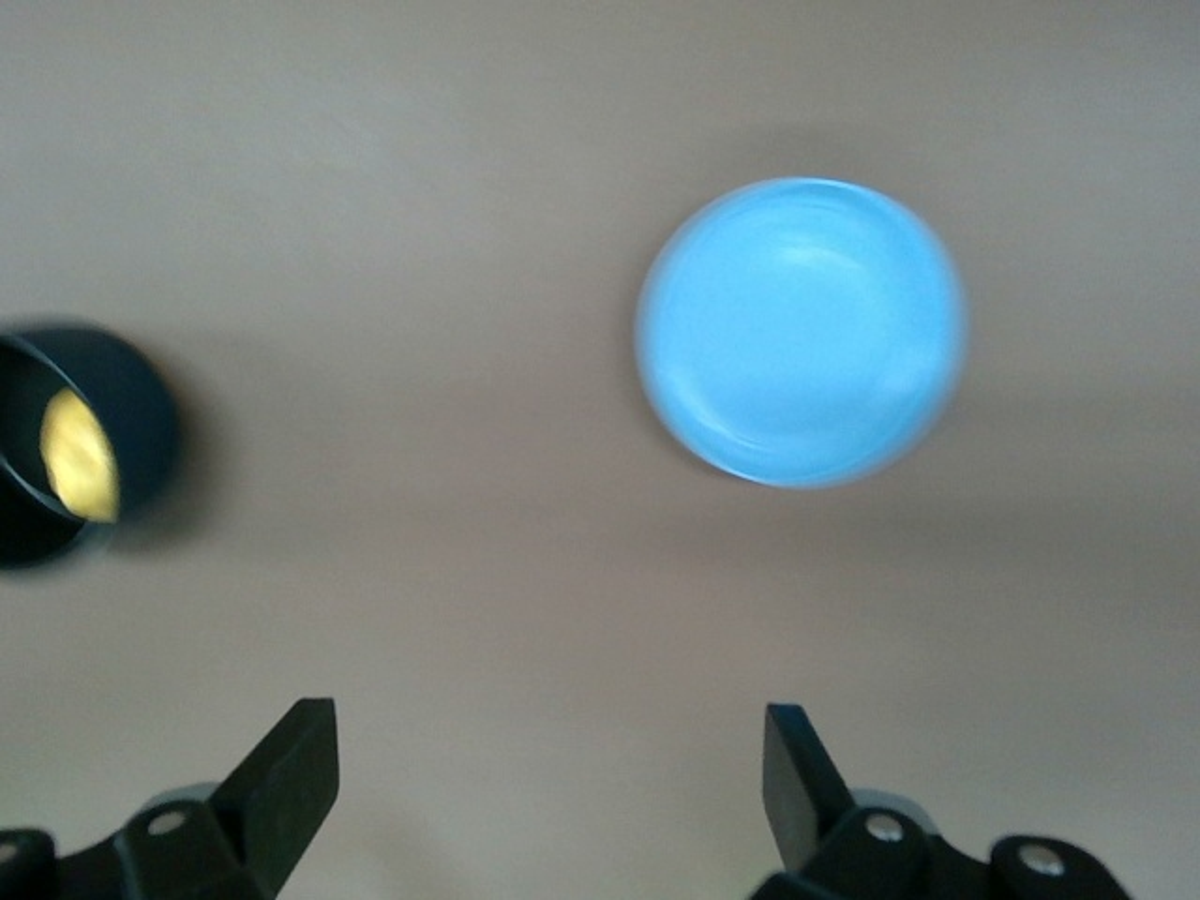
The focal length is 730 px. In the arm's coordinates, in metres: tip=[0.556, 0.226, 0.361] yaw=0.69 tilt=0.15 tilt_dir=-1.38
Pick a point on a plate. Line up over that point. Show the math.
Plate: pixel (803, 332)
Going straight down, the gripper lands at: (620, 412)
Error right in the picture ≈ 0.124 m
Error up in the picture ≈ 0.056 m
Picture right, in the arm's axes = (cos(yaw), sin(yaw)) = (cos(0.69), sin(0.69)) = (0.771, 0.637)
Picture up, in the arm's axes = (-sin(yaw), cos(yaw)) = (-0.637, 0.771)
Move = error right × picture right + error up × picture up = 0.124 × (0.771, 0.637) + 0.056 × (-0.637, 0.771) = (0.060, 0.122) m
Goal = tip + move = (0.556, 0.226) + (0.060, 0.122) = (0.616, 0.348) m
Distance to move = √(0.060² + 0.122²) = 0.136 m
Lined up already (within 0.02 m)? 0.136 ≥ 0.02, so no
